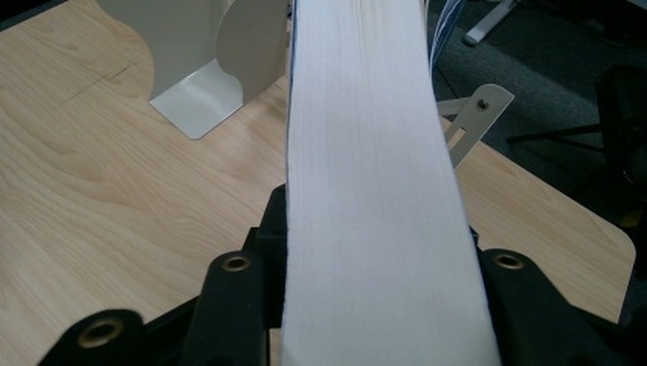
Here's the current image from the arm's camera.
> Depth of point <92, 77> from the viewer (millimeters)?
417 millimetres, roughly.
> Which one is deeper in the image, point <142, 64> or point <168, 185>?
point <142, 64>
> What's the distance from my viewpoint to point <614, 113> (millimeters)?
That's 841 millimetres.
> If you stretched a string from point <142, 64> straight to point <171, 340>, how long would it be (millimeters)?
Looks like 462 millimetres.
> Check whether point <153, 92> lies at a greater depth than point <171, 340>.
Yes
